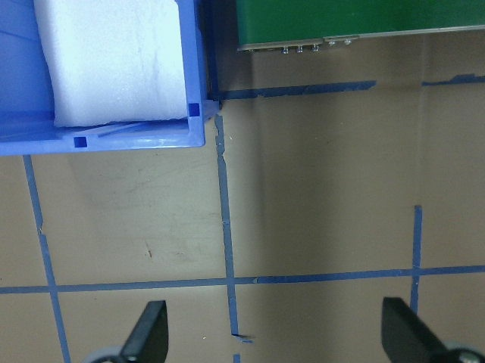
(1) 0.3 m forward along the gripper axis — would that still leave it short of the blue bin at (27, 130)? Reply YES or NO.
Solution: NO
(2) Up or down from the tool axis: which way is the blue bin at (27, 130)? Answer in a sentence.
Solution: For pointing at the blue bin at (27, 130), the required vertical shift in the gripper's own frame is up.
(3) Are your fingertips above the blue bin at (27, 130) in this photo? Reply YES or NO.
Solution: NO.
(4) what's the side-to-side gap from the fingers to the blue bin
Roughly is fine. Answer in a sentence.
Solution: Centering the tool tip on the blue bin calls for a sideways translation of 0.23 m to the left.
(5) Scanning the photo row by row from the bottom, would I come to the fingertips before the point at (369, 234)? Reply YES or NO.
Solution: YES.
